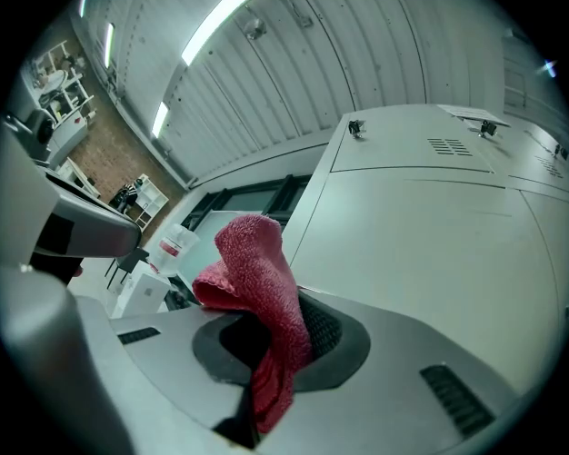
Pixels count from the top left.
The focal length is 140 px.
Q1. Let me check the distance from the spot at (356, 289) to the spot at (394, 168).
A: 114 mm
B: 168 mm
A1. B

Q2. Which of these is closer to the viewer: the spot at (256, 171) or the spot at (287, 103)?
A: the spot at (287, 103)
B: the spot at (256, 171)
A2. A

Q3. From where the camera sits, does the spot at (356, 289) lie nearer than the spot at (375, 159)?
A: No
B: Yes
A3. B

